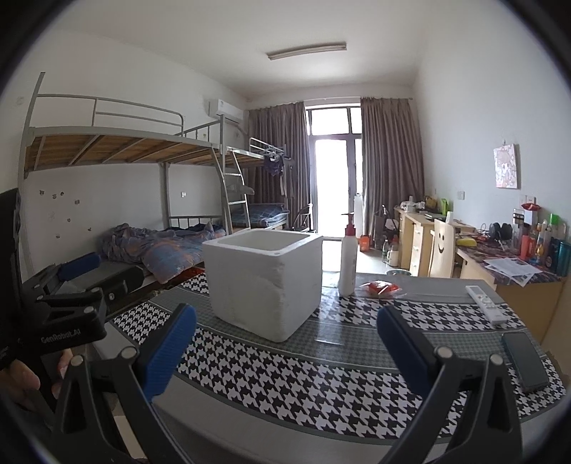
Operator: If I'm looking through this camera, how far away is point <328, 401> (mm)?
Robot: 225
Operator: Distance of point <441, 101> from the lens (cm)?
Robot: 178.0
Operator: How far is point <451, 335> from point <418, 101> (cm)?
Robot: 412.4
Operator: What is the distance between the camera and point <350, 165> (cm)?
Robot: 378.8
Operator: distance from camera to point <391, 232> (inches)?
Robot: 120.0
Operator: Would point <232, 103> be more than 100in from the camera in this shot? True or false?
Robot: True.
